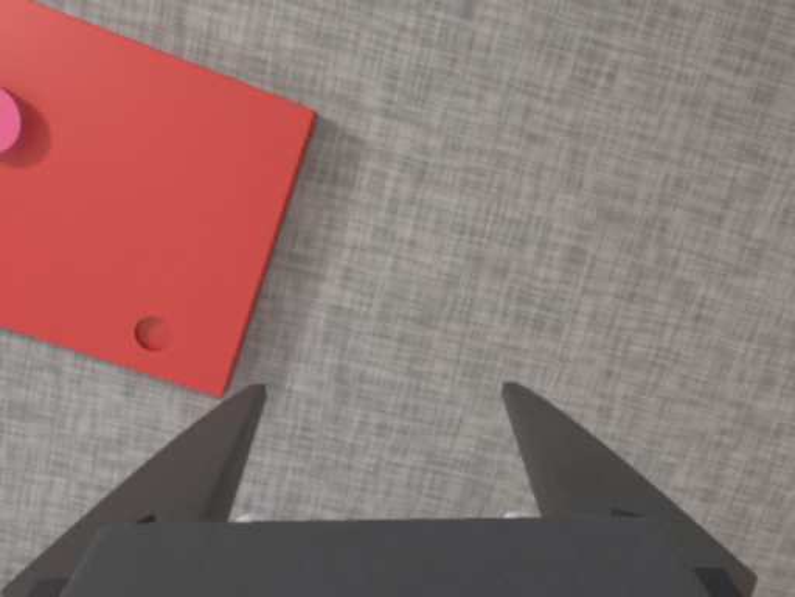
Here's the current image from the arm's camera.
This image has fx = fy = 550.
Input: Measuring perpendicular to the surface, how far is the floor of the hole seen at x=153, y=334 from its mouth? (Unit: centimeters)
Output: 0.3 centimeters.
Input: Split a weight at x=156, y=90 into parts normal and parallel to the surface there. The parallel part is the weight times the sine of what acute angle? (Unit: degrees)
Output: 0 deg.
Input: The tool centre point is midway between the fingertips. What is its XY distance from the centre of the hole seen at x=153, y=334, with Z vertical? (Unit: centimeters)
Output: 10.0 centimeters.
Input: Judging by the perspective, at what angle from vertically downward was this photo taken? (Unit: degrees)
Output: 12 deg.
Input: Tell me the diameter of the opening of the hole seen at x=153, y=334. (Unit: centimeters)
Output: 1.6 centimeters.
